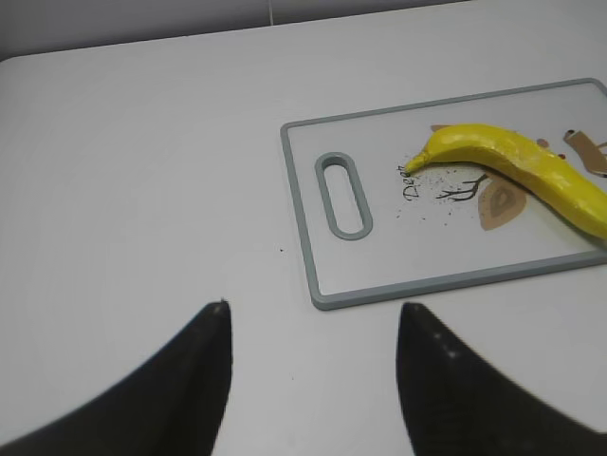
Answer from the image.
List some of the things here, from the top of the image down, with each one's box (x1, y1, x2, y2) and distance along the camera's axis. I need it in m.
1. white cutting board: [282, 80, 607, 309]; 0.407 m
2. yellow banana: [405, 124, 607, 239]; 0.414 m

